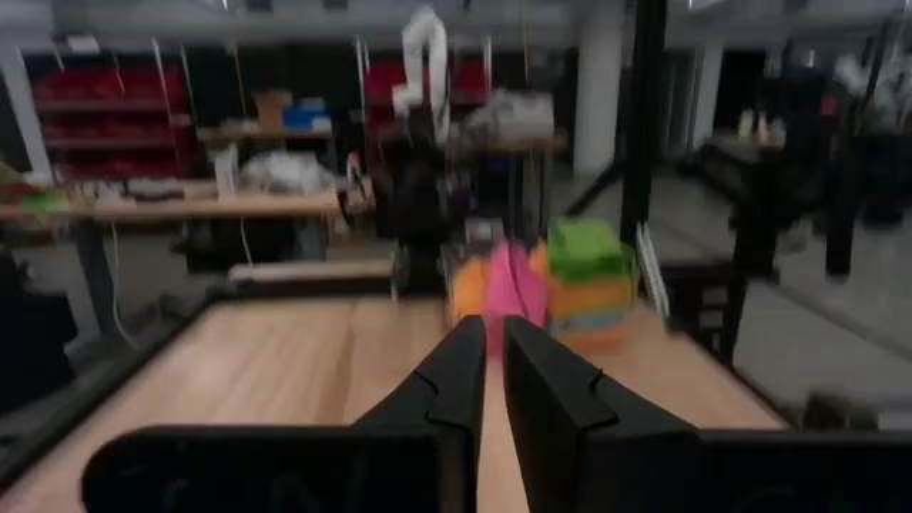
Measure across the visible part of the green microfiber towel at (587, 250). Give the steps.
Physical size ≈ 10.4 cm
Edges: (549, 250), (627, 250)
Size in pixels = 627 - 549 = 78 px
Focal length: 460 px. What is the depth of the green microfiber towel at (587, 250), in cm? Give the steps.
Distance = focal length × physical size / size in pixels = 460 × 10.4 / 78 = 61.3 cm
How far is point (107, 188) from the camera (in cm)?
234.7
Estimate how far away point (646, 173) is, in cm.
75.3
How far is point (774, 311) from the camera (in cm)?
281.9
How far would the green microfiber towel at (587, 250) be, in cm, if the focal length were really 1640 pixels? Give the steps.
Distance = focal length × physical size / size in pixels = 1640 × 10.4 / 78 = 218.7 cm
